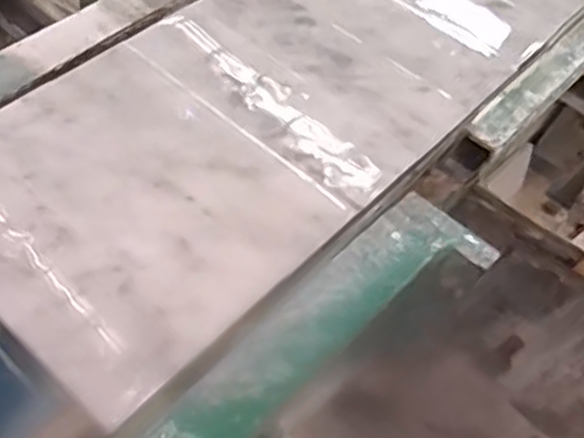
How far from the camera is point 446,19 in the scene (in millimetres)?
863

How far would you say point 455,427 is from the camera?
1.145 metres

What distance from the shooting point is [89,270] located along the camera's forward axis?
558 mm

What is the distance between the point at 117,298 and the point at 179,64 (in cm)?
28.0

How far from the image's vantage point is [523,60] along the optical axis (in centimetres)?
84.2

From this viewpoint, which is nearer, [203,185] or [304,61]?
[203,185]

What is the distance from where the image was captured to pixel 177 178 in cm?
63.5

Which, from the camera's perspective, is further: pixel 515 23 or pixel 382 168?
pixel 515 23

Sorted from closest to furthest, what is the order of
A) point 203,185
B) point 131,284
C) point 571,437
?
point 131,284
point 203,185
point 571,437

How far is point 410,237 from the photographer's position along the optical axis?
69.5 centimetres

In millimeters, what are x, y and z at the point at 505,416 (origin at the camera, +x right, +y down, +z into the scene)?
(291, 283, 1089)

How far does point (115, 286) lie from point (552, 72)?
1.779 feet

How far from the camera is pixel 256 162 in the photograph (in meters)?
0.669

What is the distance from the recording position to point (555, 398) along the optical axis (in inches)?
40.16

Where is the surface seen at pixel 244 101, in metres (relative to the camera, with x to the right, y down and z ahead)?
(-0.051, -0.116, 0.712)

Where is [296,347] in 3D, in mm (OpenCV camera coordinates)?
(1, 106, 592)

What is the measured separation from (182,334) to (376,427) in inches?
29.25

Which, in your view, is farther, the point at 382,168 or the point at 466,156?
the point at 466,156

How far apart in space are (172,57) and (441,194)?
377 mm

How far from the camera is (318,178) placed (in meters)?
0.678

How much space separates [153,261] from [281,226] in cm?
11.8

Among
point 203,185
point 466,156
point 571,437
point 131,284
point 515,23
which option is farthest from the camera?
point 571,437

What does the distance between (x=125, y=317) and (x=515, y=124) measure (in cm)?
45.0
